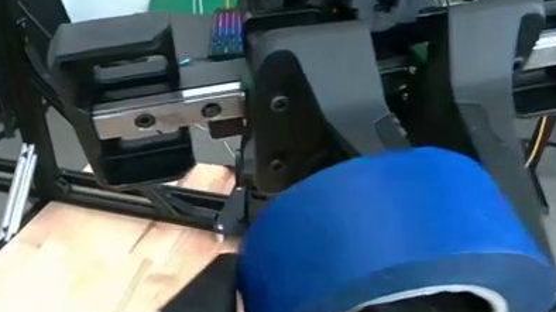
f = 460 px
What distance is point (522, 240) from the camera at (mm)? 82 mm.
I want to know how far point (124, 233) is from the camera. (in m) 0.685 m.
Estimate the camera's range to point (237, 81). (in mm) 137 mm.
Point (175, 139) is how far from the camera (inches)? 6.0 in.
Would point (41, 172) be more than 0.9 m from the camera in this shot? Nope.
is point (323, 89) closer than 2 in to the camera Nope.
